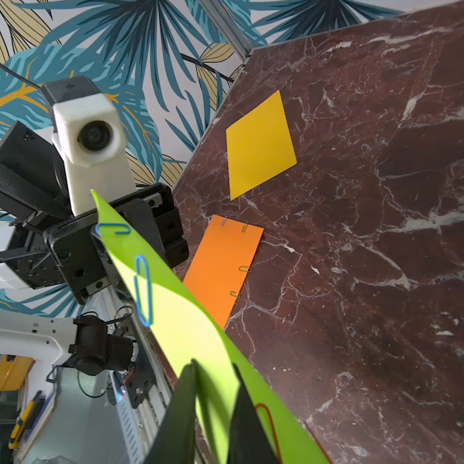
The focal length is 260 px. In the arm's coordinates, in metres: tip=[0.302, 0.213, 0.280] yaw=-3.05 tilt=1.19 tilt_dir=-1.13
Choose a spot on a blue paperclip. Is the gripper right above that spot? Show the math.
Blue paperclip: at (141, 258)
Spot straight below the gripper: (382, 407)
Gap right in the image: about -0.015 m
Gap up in the image: about 0.041 m
Image right, in the arm's axes = (cos(yaw), sin(yaw)) = (cos(-3.05), sin(-3.05)) = (-0.996, -0.091)
Image up, in the arm's axes = (-sin(yaw), cos(yaw)) = (0.091, -0.996)
Move = gap right * image right + gap up * image up = -0.015 * (-0.996, -0.091) + 0.041 * (0.091, -0.996) = (0.019, -0.039) m
Target = tip + move = (0.302, 0.213) + (0.019, -0.039) = (0.321, 0.174) m
Length of the move = sqrt(0.019^2 + (-0.039)^2) = 0.043 m
Lined up (within 0.02 m)? 0.043 >= 0.02, so no
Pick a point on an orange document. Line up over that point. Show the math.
Orange document: at (223, 258)
Spot straight below the gripper: (382, 407)
Gap right in the image: about -0.196 m
Gap up in the image: about 0.226 m
Image right, in the arm's axes = (cos(yaw), sin(yaw)) = (cos(-3.05), sin(-3.05)) = (-0.996, -0.091)
Image up, in the arm's axes = (-sin(yaw), cos(yaw)) = (0.091, -0.996)
Move = gap right * image right + gap up * image up = -0.196 * (-0.996, -0.091) + 0.226 * (0.091, -0.996) = (0.216, -0.207) m
Target = tip + move = (0.302, 0.213) + (0.216, -0.207) = (0.518, 0.006) m
Length of the move = sqrt(0.216^2 + (-0.207)^2) = 0.299 m
Already lined up (within 0.02 m)? 0.299 >= 0.02, so no
